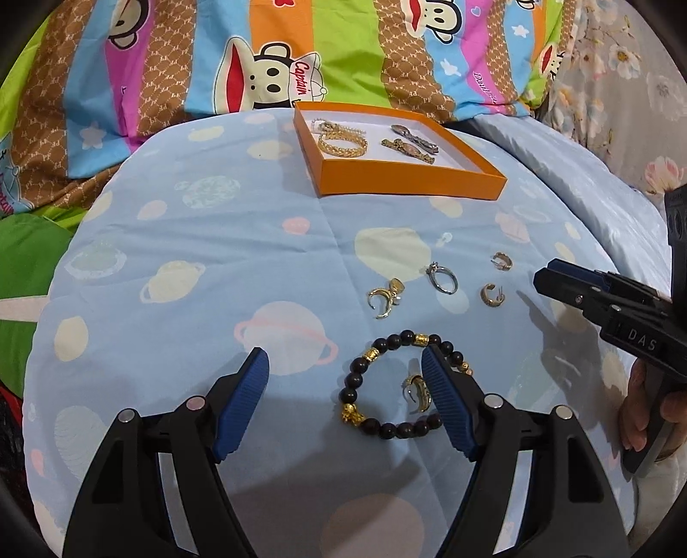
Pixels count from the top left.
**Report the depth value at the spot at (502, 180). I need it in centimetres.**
Approximately 23.6cm

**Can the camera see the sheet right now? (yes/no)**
Yes

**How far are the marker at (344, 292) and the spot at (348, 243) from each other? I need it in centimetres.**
Marker not found

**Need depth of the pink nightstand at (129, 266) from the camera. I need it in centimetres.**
No pink nightstand visible

